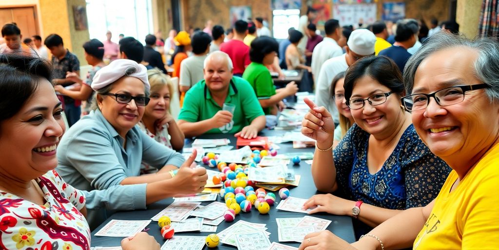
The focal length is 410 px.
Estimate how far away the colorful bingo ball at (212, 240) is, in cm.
164.3
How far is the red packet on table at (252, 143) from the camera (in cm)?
333.4
